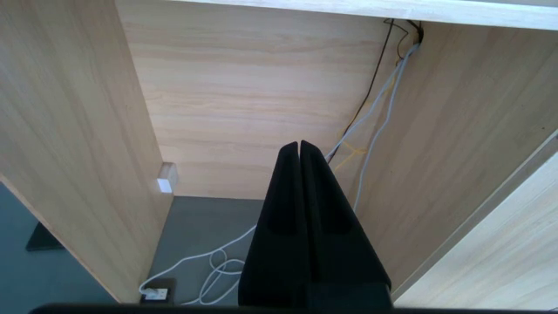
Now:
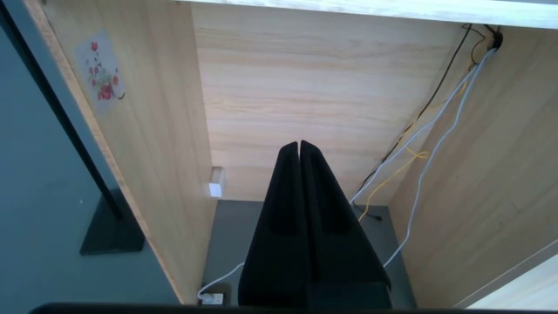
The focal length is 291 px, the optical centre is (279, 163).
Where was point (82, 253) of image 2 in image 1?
[28, 249]
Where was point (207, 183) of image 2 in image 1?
[154, 179]
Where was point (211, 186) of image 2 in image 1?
[160, 182]
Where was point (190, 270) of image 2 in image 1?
[126, 263]
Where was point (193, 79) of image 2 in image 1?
[123, 74]
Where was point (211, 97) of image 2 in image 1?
[150, 92]
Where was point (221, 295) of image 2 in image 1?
[165, 290]
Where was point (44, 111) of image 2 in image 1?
hidden
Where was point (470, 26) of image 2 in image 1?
[392, 21]
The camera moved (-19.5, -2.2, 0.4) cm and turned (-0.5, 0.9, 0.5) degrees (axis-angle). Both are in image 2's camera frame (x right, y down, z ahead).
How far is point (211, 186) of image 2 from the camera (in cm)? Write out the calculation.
Match in image 1: (160, 182)
Lens distortion: small
Corrected for the turn = (160, 182) rotated by (0.5, -0.9, -0.5) degrees = (155, 181)
Parallax in x = 155 - 211 = -56 px
Pixels from centre = 155 - 279 = -124 px
Depth = (focal length × move right - pixels from centre × move ahead) / parallax = (291 × (-19.5) - (-124) × 0.4) / (-56) = (-5674.5 - (-49.6)) / (-56) = -5624.9 / (-56) = 100.4 cm
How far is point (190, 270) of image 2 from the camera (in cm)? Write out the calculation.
Match in image 1: (126, 263)
Lens distortion: small
Corrected for the turn = (126, 263) rotated by (0.5, -0.9, -0.5) degrees = (121, 262)
Parallax in x = 121 - 190 = -69 px
Pixels from centre = 121 - 279 = -158 px
Depth = (focal length × move right - pixels from centre × move ahead) / parallax = (291 × (-19.5) - (-158) × 0.4) / (-69) = (-5674.5 - (-63.2)) / (-69) = -5611.3 / (-69) = 81.3 cm
